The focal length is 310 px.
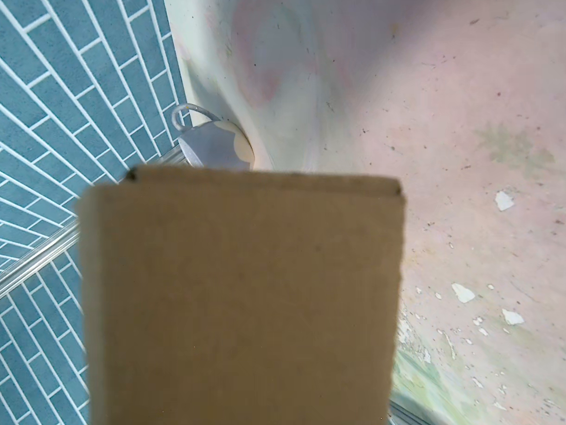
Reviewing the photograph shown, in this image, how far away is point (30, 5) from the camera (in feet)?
1.131

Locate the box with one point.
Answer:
(240, 321)

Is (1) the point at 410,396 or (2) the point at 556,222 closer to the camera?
(2) the point at 556,222

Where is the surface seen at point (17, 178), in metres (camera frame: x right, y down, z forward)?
(-0.463, -0.055, 0.494)

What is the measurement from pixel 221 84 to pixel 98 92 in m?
0.227

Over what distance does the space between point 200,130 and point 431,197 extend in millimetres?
322

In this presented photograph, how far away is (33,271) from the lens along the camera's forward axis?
27.04 inches

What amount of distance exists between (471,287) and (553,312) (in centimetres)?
5.2

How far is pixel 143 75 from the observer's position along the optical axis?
0.547m

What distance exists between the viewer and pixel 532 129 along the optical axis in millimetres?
162

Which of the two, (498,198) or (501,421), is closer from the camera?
(498,198)

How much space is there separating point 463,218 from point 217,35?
11.97 inches

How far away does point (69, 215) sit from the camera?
2.232ft

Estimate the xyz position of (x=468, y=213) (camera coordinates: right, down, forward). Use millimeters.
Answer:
(116, 2, 218)

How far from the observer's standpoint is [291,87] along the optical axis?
0.994 ft

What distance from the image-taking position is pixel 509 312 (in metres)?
0.236

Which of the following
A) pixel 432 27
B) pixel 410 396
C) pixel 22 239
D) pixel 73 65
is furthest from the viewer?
pixel 22 239

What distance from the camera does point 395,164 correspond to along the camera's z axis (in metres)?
0.248
